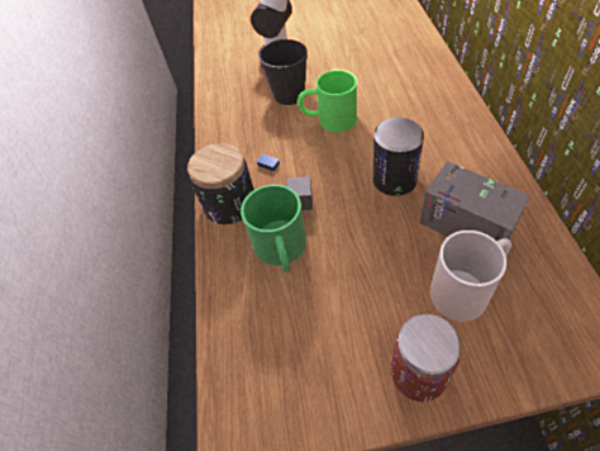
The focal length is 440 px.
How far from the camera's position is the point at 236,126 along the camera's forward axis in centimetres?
84.3

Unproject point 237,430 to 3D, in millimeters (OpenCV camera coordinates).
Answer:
(-71, 236, 536)

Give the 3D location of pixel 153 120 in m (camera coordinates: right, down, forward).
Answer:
(-0.563, -0.407, 1.736)

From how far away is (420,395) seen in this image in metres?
0.502

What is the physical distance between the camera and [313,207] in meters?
0.711

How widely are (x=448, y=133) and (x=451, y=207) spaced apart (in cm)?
23.5

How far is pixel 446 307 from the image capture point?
1.848 feet

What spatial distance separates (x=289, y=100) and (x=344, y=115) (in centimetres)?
13.6

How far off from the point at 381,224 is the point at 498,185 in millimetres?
179

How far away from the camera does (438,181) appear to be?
615 mm

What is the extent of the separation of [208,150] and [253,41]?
466mm

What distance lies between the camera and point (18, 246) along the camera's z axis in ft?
2.608

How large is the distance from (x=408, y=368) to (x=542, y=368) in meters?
0.195

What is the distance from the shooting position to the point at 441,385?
18.78 inches

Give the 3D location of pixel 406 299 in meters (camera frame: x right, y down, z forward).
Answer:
(0.147, 0.101, 0.602)

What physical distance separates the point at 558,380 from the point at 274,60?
706 mm

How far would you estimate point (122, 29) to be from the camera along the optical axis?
1.545m

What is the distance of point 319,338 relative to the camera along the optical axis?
586mm
